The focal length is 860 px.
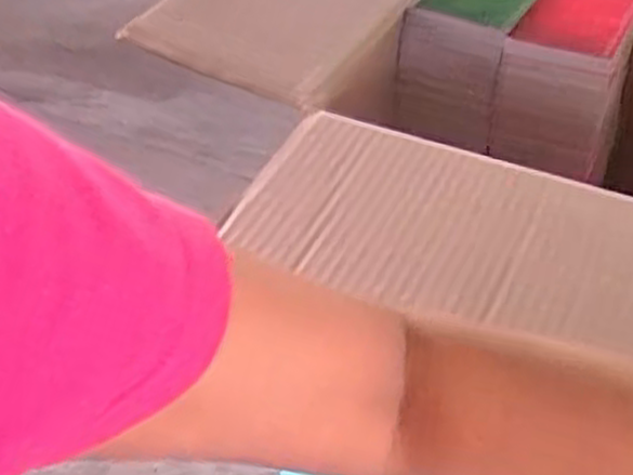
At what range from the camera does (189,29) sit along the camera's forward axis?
22.31 inches

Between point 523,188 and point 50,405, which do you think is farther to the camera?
point 523,188

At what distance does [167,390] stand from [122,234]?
0.158 ft

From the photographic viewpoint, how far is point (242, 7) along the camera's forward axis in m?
0.59

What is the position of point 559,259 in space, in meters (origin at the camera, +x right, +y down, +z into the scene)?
(0.124, 0.011, 0.427)

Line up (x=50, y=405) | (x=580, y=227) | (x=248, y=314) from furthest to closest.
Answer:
1. (x=580, y=227)
2. (x=248, y=314)
3. (x=50, y=405)

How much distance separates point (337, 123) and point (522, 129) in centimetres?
18.1

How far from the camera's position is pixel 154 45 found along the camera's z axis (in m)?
0.56

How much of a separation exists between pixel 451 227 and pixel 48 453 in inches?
9.92

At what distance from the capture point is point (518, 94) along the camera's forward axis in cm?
60.5

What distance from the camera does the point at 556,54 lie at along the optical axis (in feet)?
1.88

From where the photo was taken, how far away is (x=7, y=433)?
0.24 metres

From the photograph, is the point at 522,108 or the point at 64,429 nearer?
the point at 64,429

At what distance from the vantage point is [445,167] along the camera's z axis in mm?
474

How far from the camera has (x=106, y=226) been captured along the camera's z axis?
23.6 centimetres

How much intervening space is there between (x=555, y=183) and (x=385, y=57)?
221 millimetres

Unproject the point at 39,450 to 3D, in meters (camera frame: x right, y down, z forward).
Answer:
(-0.072, 0.056, 0.250)

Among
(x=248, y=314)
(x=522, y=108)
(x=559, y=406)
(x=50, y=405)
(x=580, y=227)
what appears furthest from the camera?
(x=522, y=108)

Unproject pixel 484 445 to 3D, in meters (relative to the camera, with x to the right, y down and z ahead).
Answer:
(0.063, 0.076, 0.321)

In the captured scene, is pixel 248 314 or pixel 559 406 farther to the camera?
pixel 559 406

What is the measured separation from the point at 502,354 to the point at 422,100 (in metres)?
0.35

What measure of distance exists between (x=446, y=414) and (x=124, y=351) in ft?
0.41

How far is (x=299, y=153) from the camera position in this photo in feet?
1.57
